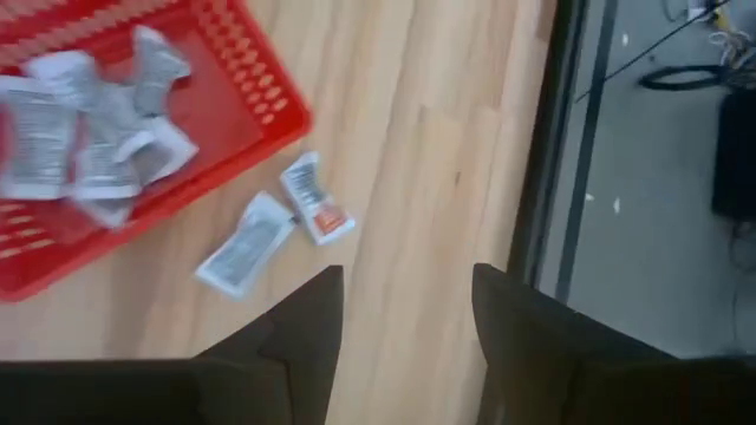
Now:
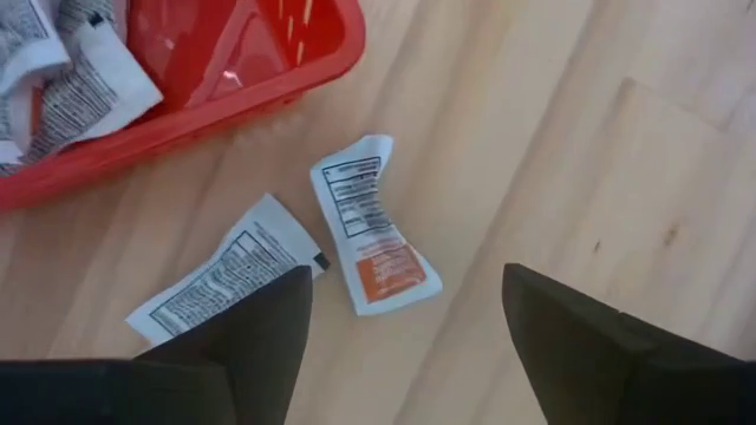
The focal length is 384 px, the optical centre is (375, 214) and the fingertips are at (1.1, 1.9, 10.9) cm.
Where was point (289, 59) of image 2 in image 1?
[265, 129]
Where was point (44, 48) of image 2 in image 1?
[143, 135]
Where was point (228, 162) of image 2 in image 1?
[235, 178]
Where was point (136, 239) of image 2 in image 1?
[188, 232]
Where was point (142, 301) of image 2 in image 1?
[201, 261]
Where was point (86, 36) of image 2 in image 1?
[152, 123]
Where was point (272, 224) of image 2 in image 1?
[265, 206]
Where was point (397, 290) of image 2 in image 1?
[335, 228]
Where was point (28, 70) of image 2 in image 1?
[137, 148]
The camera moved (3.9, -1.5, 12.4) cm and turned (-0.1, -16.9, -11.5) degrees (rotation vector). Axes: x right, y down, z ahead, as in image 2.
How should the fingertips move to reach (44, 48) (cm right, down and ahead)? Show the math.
In image 1: (143, 135)
Lens distortion: small
Corrected for the turn = (143, 135) rotated by (0.1, 16.9, 11.5) degrees = (294, 114)
Parallax in x = 294 - 44 = 250 px
Pixels from centre = 294 - 375 = -81 px
Depth = (focal length * move right - pixels from centre * move ahead) / parallax = (384 * 3.9 - (-81) * 12.4) / 250 = (1497.6 - (-1004.4)) / 250 = 2502 / 250 = 10.0 cm
Right of the camera = (x - centre x) * depth / focal length = (44 - 375) * 10.0 / 384 = -8.6 cm
Down from the camera = (y - centre y) * depth / focal length = (48 - 214) * 10.0 / 384 = -4.3 cm
From the fingertips = (right, down, depth) - fingertips = (-8.6, -4.3, 10.0) - (1.1, 1.9, 10.9) = (-9.7, -6.2, -0.9) cm
If I closed now, would that point be between the fingertips? no
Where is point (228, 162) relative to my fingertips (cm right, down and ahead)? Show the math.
In image 1: (235, 178)
Lens distortion: small
Corrected for the turn = (235, 178) rotated by (0.1, 16.9, 11.5) degrees = (363, 165)
Parallax in x = 363 - 228 = 135 px
Pixels from centre = 363 - 375 = -12 px
Depth = (focal length * move right - pixels from centre * move ahead) / parallax = (384 * 3.9 - (-12) * 12.4) / 135 = (1497.6 - (-148.8)) / 135 = 1646.4 / 135 = 12.2 cm
Right of the camera = (x - centre x) * depth / focal length = (228 - 375) * 12.2 / 384 = -4.7 cm
Down from the camera = (y - centre y) * depth / focal length = (162 - 214) * 12.2 / 384 = -1.7 cm
From the fingertips = (right, down, depth) - fingertips = (-4.7, -1.7, 12.2) - (1.1, 1.9, 10.9) = (-5.8, -3.6, 1.3) cm
If I closed now, would that point be between the fingertips? no
